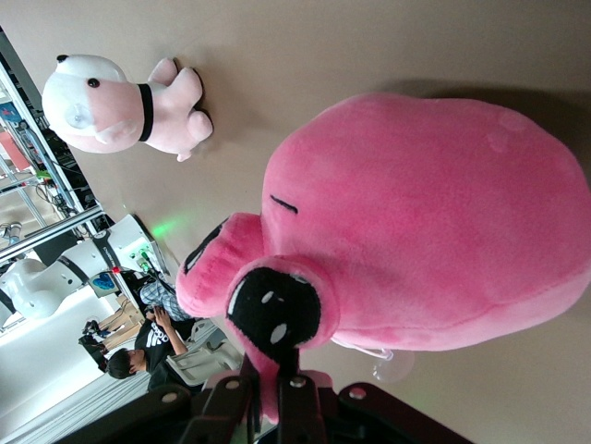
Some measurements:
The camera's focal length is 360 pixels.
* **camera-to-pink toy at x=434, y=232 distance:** 14.8 centimeters.
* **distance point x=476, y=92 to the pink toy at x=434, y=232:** 12.6 centimeters.
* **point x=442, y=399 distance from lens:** 41.5 centimeters.
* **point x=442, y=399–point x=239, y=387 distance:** 38.6 centimeters.
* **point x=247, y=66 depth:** 37.6 centimeters.
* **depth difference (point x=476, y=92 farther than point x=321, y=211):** 6.7 centimeters.
